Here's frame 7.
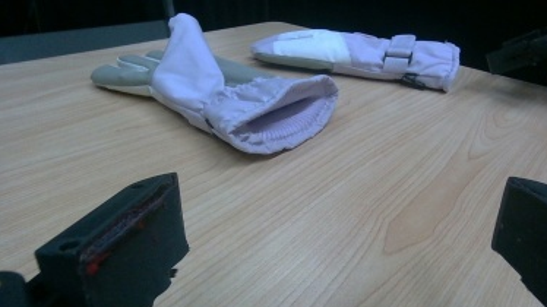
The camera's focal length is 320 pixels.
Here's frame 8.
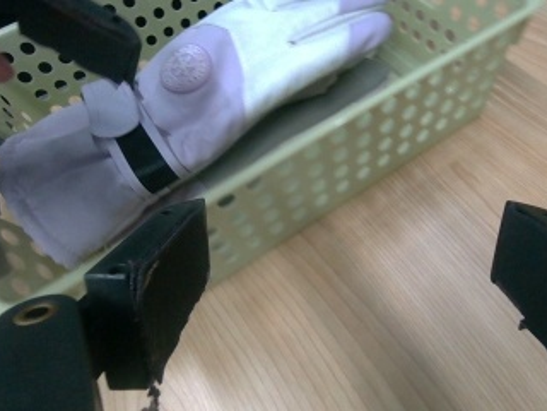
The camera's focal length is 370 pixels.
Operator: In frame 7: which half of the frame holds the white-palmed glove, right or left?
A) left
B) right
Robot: B) right
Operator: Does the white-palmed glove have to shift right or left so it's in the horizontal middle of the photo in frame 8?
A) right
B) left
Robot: A) right
